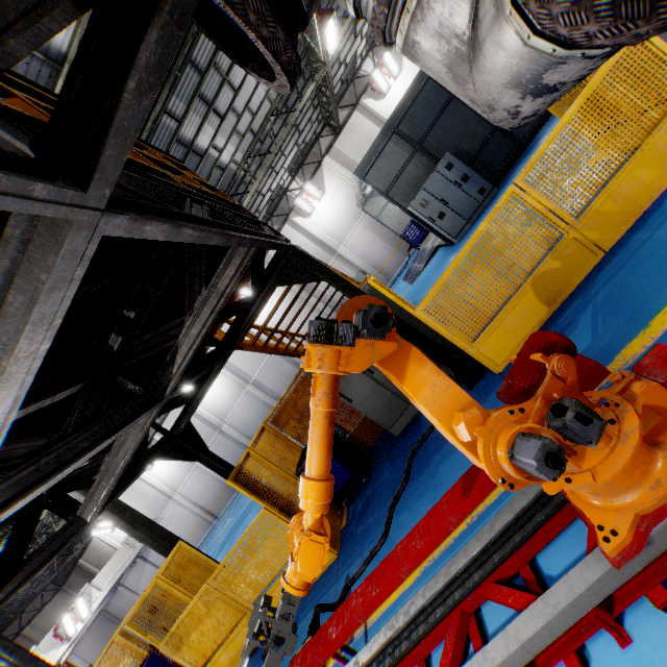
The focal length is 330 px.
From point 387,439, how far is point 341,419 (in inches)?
42.4

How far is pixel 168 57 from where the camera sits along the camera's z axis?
42.4 inches

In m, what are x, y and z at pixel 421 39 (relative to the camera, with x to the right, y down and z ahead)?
(0.32, -1.07, 1.22)

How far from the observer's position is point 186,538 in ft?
93.8

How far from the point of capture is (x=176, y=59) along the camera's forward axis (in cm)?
692

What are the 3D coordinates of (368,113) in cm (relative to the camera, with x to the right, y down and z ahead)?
(213, -1343, 2031)

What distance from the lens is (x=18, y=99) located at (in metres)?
2.08

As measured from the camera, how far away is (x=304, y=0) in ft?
4.08

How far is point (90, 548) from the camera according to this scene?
3000 centimetres

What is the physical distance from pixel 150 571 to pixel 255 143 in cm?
3597

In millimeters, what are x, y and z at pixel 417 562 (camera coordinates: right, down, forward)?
(762, 2077, 3027)

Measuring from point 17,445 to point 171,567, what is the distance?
7.28 meters

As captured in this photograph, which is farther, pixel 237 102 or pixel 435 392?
pixel 237 102

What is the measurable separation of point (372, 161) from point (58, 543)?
41.9ft

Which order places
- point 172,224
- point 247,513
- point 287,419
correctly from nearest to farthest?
point 172,224, point 287,419, point 247,513

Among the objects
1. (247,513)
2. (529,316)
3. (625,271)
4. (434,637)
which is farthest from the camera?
(247,513)

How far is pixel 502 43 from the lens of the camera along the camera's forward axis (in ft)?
3.29

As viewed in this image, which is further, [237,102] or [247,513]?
[247,513]

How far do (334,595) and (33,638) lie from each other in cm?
3961

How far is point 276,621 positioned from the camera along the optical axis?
1689 millimetres

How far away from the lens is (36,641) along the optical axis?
2748cm

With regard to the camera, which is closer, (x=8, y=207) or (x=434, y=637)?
(x=8, y=207)

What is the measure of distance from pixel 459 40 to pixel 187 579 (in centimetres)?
1015
